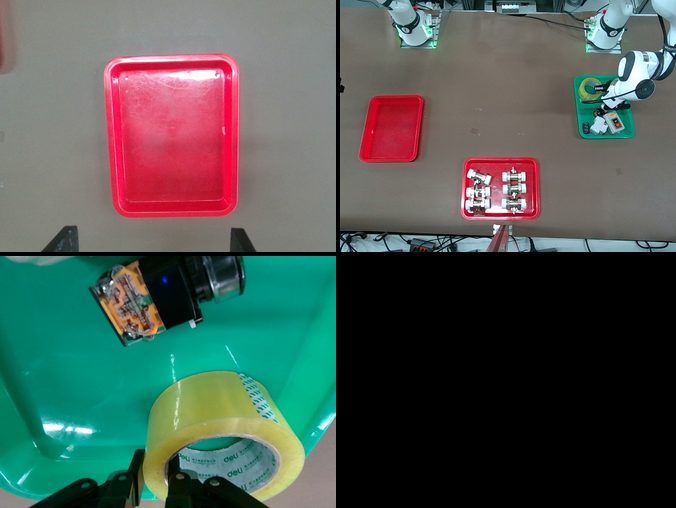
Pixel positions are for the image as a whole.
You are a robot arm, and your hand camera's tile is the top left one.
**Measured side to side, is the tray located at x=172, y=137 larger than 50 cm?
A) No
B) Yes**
A)

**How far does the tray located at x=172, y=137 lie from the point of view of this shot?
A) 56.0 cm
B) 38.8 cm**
A)

